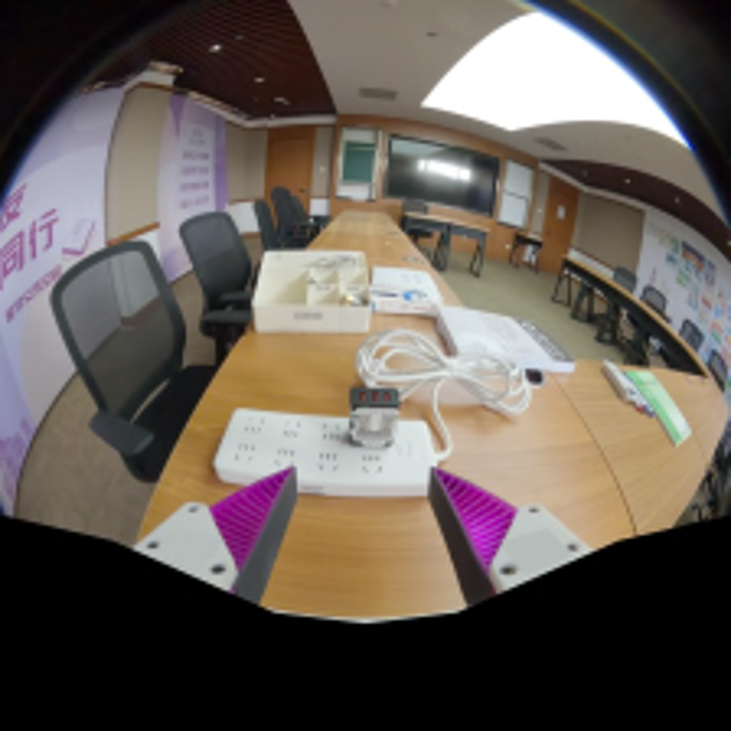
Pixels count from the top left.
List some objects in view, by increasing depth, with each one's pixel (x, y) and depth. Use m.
1. white power strip: [256, 445], 0.261 m
2. coiled white cable: [497, 380], 0.422 m
3. white book: [465, 331], 0.522 m
4. white storage box: [295, 292], 0.562 m
5. white book: [393, 288], 0.648 m
6. black office chair: [213, 246], 1.095 m
7. black office chair: [265, 223], 1.598 m
8. black office chair: [314, 226], 2.140 m
9. black office chair: [292, 233], 2.198 m
10. black office chair: [416, 233], 3.997 m
11. wooden door: [288, 164], 4.284 m
12. black television screen: [416, 168], 4.400 m
13. wooden door: [562, 200], 4.589 m

